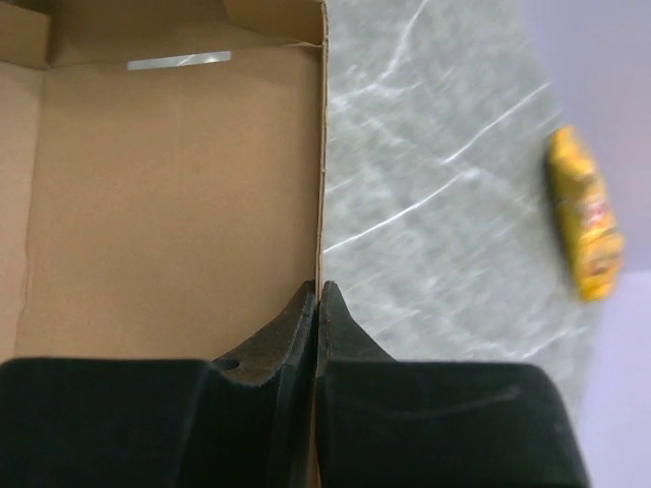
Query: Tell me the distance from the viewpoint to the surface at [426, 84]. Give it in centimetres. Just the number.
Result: 38.1
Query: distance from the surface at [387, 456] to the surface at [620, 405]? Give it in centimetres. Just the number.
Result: 68.6
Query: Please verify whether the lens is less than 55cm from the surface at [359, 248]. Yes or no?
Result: Yes.
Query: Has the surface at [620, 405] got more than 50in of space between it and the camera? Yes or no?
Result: No.
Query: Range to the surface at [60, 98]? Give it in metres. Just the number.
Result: 0.166
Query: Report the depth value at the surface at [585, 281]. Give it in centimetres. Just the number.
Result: 54.6
